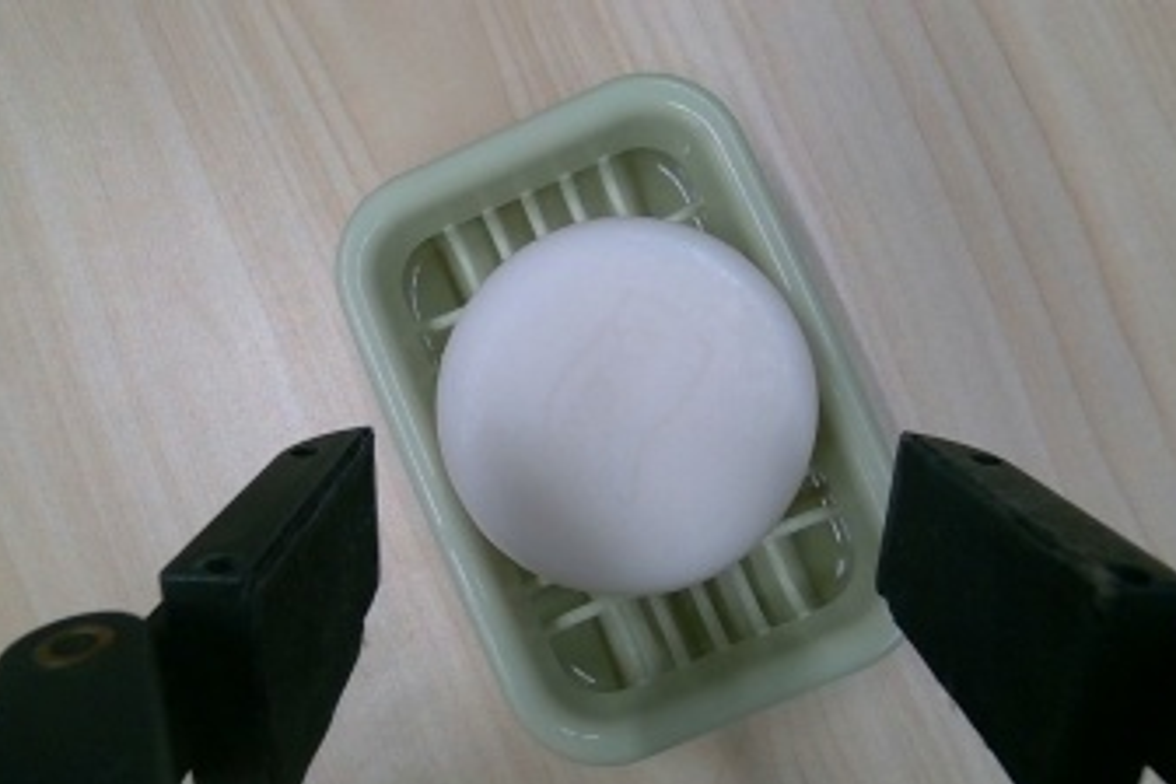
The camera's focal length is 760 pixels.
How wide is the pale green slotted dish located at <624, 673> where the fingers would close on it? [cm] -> 8.6 centimetres.
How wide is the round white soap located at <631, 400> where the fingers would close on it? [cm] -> 6.3 centimetres.
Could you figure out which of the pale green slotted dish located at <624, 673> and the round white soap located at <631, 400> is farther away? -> The pale green slotted dish.
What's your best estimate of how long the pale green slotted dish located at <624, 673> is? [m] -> 0.122 metres.
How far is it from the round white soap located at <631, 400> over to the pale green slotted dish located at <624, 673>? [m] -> 0.067 metres.
